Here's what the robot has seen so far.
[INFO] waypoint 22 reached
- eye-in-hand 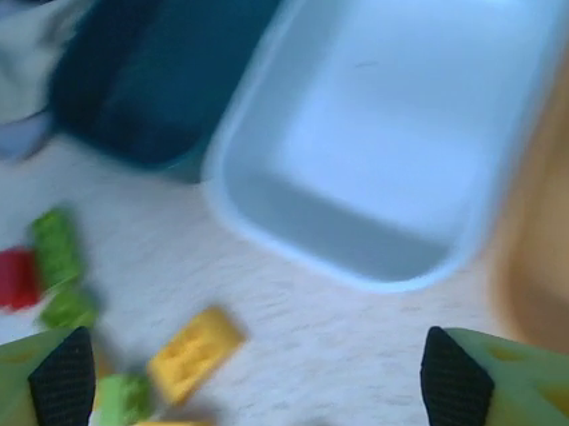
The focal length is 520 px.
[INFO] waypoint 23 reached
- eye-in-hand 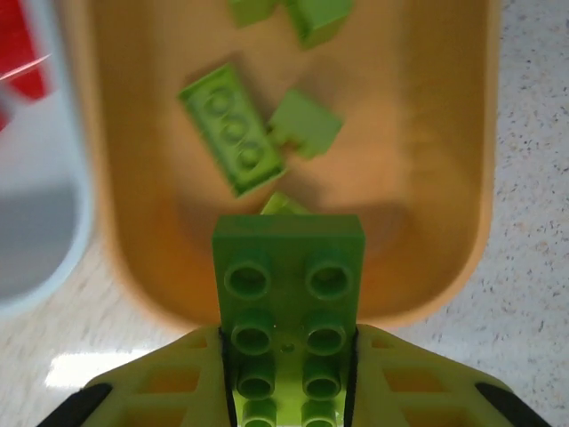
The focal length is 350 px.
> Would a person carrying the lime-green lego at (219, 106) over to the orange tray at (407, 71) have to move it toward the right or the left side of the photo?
right
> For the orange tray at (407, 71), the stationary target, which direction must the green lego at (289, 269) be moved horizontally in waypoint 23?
right
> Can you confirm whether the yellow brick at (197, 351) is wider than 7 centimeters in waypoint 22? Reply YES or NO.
NO
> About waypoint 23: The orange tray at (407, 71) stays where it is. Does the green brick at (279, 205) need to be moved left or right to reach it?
right
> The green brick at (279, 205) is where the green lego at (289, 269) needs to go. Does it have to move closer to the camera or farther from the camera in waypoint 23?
farther
